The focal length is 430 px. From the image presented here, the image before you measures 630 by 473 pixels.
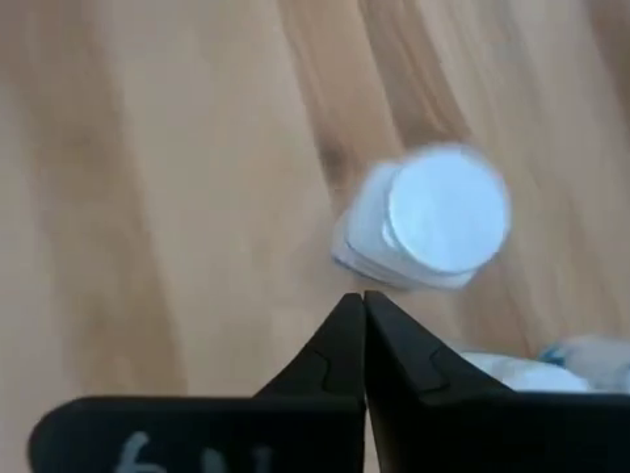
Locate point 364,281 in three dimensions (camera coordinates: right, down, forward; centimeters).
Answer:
(2.4, 2.2, 20.7)

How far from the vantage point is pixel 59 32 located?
20.8 centimetres

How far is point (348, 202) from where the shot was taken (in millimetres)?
212

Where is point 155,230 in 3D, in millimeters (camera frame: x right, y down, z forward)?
(-75, -3, 199)

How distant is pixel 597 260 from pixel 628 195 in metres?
0.04

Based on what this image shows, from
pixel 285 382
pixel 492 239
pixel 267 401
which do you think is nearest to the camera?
pixel 267 401

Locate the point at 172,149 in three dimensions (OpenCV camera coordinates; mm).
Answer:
(-69, -42, 206)

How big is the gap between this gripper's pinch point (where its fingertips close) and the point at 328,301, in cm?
9.6

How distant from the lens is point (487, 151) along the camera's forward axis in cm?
22.5

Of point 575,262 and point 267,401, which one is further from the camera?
point 575,262

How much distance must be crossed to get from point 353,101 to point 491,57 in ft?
0.28

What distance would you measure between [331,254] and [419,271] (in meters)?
0.08

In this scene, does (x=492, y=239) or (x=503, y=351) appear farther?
(x=503, y=351)

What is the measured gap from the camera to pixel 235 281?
7.88 inches

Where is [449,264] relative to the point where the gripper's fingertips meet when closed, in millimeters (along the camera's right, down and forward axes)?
(30, -11, 20)

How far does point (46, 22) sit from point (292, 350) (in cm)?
19.9

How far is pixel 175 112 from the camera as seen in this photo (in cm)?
20.9

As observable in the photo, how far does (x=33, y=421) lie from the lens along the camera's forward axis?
18.2 centimetres

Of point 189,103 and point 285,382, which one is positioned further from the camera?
point 189,103

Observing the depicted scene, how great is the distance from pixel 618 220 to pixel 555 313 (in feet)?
0.21

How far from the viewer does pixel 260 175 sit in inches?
8.23

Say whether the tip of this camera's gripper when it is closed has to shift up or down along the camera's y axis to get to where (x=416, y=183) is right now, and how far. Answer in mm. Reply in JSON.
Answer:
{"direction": "up", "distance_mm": 35}

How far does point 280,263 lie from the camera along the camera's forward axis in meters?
0.20

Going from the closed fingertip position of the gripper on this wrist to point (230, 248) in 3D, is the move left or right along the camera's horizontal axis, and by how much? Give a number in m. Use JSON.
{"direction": "left", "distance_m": 0.051}

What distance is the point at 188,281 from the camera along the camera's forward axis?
198 mm

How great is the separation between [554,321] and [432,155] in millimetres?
137

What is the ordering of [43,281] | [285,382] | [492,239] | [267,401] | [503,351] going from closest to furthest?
[267,401], [285,382], [492,239], [43,281], [503,351]
